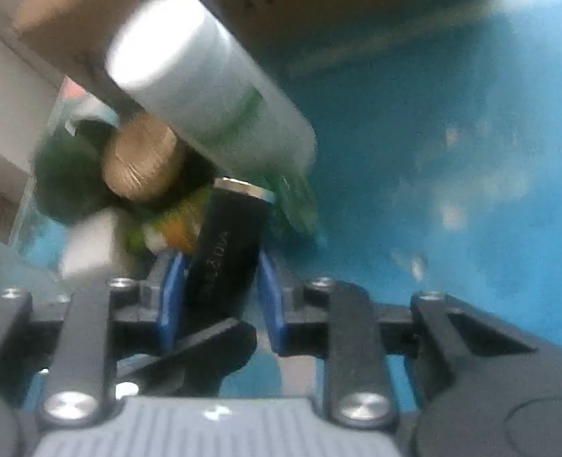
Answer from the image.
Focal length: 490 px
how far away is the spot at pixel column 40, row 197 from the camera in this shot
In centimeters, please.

33.1

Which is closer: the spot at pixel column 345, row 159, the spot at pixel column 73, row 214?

spot at pixel column 345, row 159

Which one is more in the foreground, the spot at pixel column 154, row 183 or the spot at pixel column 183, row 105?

spot at pixel column 183, row 105

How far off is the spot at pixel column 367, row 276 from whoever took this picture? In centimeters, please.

23.9

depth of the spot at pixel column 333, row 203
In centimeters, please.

26.4

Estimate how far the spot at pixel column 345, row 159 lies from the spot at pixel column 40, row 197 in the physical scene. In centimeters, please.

22.2

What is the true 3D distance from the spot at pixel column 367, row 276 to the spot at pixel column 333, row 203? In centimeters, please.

4.7

